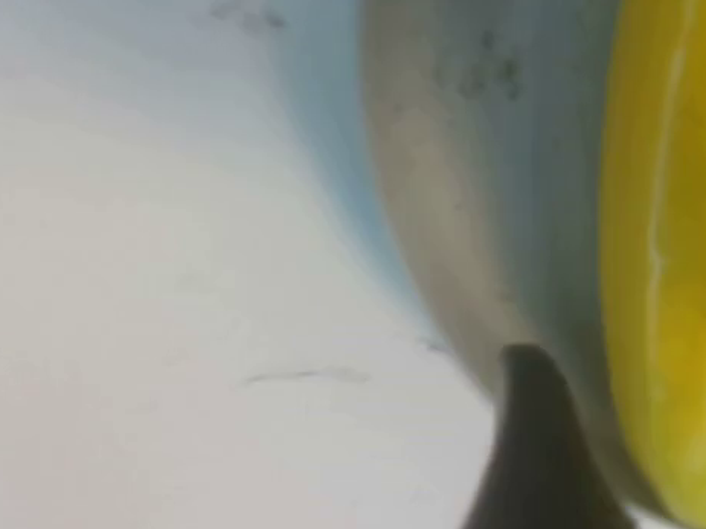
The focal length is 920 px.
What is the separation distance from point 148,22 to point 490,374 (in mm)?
98

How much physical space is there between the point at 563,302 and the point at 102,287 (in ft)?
0.312

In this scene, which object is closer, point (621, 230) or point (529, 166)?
point (621, 230)

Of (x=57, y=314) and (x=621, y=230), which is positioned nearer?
(x=621, y=230)

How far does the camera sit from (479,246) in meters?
0.188

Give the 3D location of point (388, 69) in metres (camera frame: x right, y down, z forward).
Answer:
(0.007, -0.038, 0.181)

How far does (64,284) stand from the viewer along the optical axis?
19.3cm

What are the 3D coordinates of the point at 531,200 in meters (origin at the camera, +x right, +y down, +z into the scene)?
(0.036, -0.013, 0.186)

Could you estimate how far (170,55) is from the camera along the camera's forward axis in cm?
18.2

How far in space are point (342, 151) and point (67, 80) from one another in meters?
0.055

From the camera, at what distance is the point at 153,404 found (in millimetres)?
199

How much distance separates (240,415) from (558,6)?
10.6 centimetres

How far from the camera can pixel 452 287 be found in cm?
18.7

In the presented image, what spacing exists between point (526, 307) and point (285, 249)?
51mm

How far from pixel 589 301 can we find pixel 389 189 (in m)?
0.047

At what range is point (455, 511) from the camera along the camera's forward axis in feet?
0.664

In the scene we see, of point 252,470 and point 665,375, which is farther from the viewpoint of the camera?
point 252,470

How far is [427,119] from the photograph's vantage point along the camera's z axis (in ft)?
0.598

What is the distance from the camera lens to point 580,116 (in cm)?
18.2

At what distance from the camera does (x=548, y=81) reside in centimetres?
18.0

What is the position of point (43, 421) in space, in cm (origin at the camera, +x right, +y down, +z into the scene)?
(-6.6, 3.3, 20.0)
